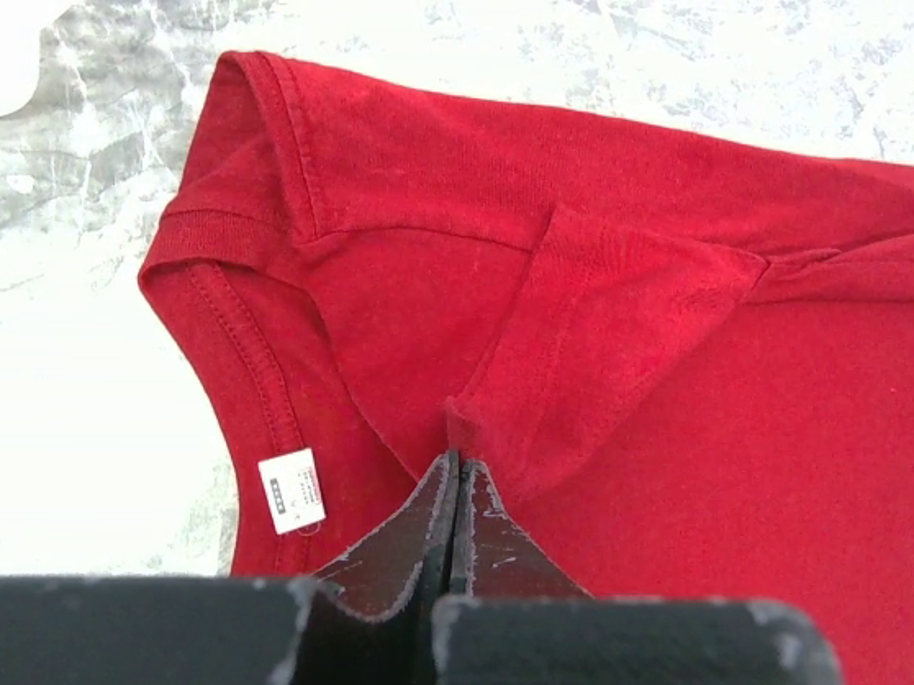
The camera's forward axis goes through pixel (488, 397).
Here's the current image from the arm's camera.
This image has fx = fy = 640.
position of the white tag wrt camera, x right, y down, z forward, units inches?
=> [-2.7, 1.1, 8.8]
